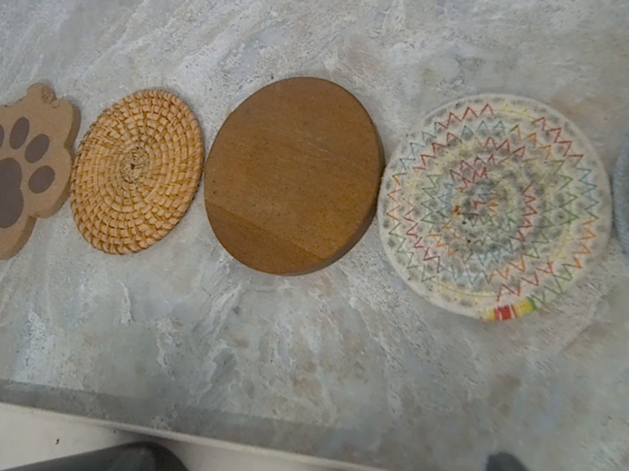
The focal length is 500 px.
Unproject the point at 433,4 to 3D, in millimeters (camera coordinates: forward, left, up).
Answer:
(280, -68, 125)

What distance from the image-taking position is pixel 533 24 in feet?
0.843

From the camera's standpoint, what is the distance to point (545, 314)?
23.1cm

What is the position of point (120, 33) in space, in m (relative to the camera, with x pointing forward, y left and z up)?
(0.372, 0.148, 0.144)

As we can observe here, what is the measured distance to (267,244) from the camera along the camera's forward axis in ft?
0.915

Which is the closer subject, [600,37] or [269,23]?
[600,37]

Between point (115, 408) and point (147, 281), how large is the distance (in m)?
0.071

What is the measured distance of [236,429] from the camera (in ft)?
0.911

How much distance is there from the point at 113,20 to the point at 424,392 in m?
0.334

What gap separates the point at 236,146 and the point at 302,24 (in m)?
0.086

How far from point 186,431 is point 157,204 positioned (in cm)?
12.8

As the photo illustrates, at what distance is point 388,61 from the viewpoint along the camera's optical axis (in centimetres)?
28.4

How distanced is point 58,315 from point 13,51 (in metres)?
0.226

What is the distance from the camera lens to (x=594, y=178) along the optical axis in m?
0.227

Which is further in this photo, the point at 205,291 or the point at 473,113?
the point at 205,291

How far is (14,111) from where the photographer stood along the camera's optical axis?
0.389m

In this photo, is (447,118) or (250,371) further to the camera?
(250,371)

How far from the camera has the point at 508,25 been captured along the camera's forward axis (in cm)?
26.1

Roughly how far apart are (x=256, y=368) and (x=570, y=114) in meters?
0.202

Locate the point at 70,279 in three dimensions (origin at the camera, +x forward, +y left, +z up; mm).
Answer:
(342, 164, -26)

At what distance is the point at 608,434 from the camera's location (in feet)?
0.706

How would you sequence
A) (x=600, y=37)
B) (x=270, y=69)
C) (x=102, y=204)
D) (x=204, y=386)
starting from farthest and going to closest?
(x=102, y=204)
(x=270, y=69)
(x=204, y=386)
(x=600, y=37)

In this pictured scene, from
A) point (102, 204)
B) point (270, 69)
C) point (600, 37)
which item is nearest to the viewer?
point (600, 37)
